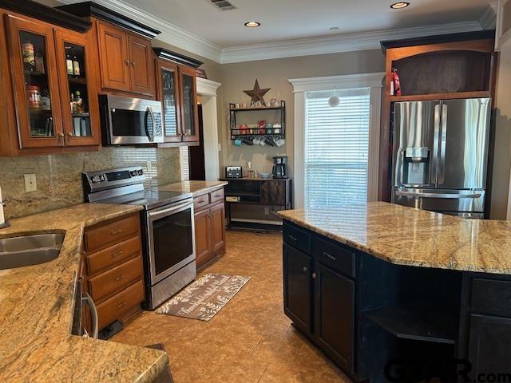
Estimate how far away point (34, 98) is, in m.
2.270
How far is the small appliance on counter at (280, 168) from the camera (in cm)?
514.5
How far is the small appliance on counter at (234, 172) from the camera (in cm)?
535.9
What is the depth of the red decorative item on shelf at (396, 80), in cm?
417.2
